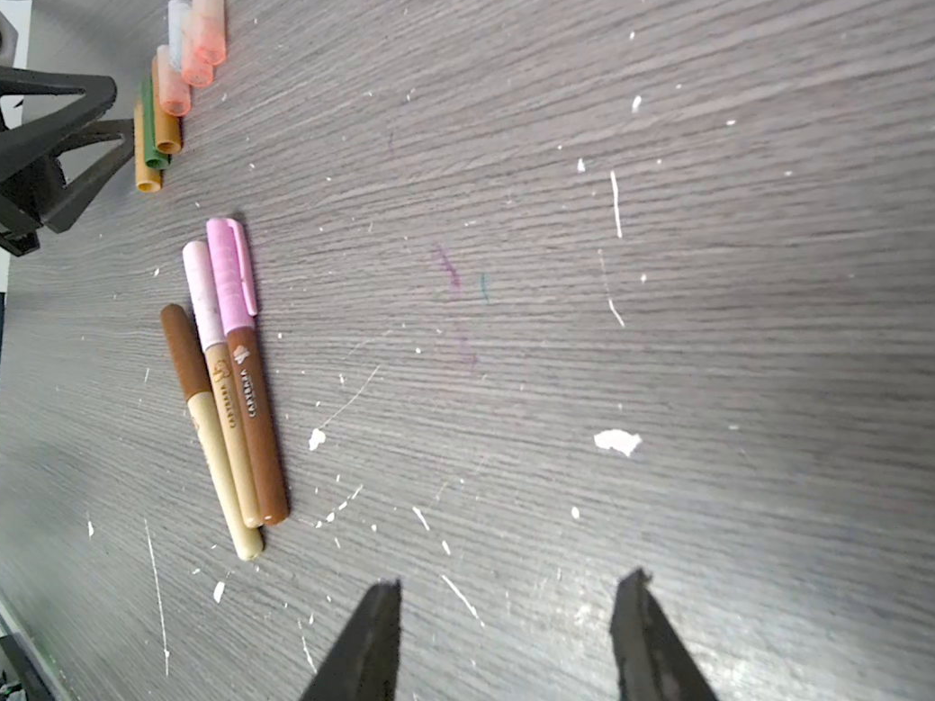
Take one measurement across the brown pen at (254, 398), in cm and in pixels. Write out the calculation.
Actual size ≈ 13.4 cm
Edge pixels: (223, 219), (276, 523)
Size in pixels = √((276 − 223)² + (523 − 219)²) = 309 px
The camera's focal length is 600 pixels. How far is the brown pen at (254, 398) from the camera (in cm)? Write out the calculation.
Distance = focal length × actual size ÷ size in pixels = 600 × 13.4 ÷ 309 = 26.0 cm
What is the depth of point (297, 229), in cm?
26.4
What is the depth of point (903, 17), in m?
0.120
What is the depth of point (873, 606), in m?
0.115
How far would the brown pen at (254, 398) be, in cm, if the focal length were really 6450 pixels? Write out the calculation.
Distance = focal length × actual size ÷ size in pixels = 6450 × 13.4 ÷ 309 = 279.7 cm
